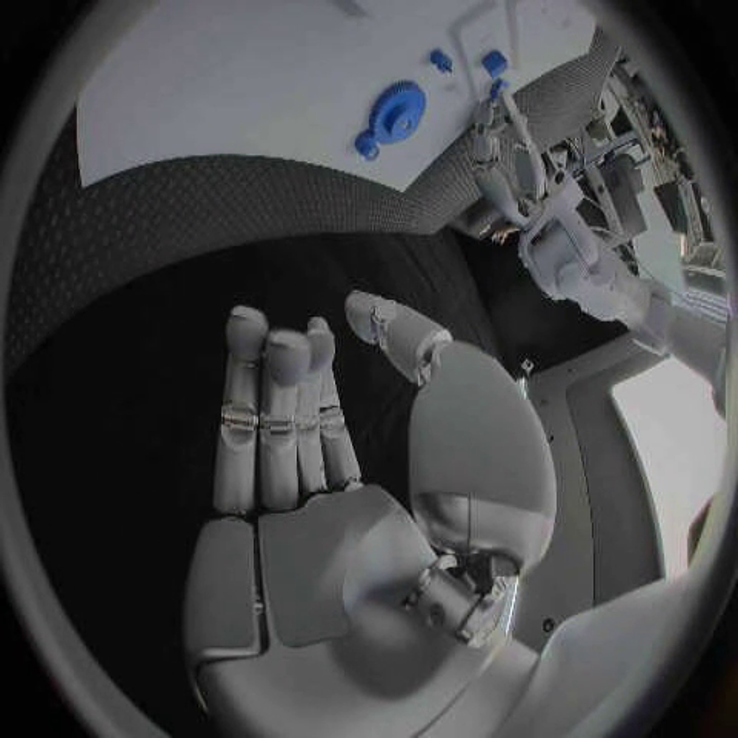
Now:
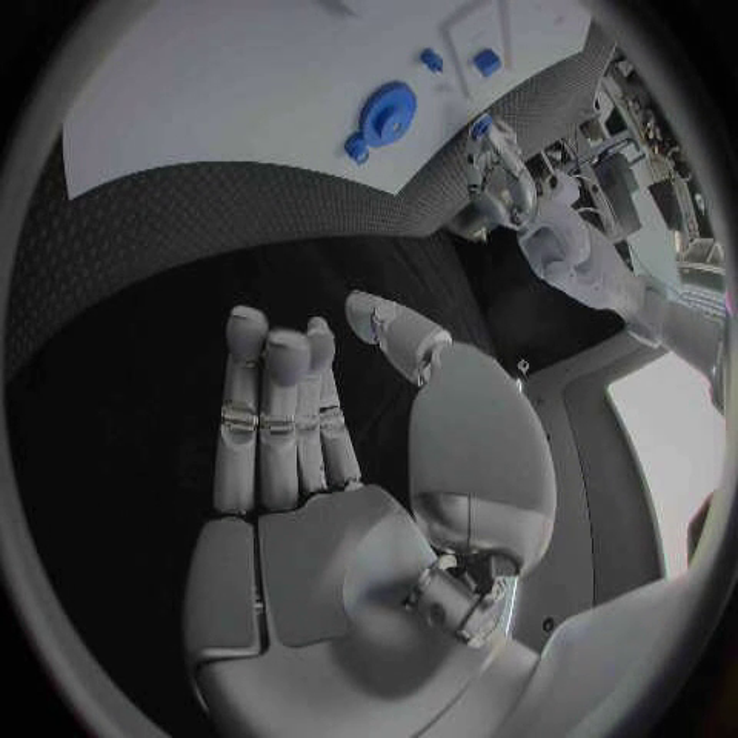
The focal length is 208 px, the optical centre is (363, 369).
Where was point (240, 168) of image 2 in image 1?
[252, 162]
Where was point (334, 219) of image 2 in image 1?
[342, 215]
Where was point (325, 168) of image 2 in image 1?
[335, 164]
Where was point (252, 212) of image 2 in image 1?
[263, 207]
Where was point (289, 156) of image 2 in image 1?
[301, 151]
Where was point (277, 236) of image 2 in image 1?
[286, 230]
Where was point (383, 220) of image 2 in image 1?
[390, 217]
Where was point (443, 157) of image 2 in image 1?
[450, 156]
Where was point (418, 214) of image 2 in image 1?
[425, 212]
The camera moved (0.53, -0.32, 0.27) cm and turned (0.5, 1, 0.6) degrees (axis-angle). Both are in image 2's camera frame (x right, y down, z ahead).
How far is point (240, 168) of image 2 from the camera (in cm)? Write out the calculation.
Same point in image 1: (252, 162)
Lens distortion: too large to triangulate
Estimated depth ~ 12.5 cm
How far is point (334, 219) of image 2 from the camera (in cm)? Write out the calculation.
Same point in image 1: (342, 215)
Lens distortion: too large to triangulate
Estimated depth ~ 28.1 cm
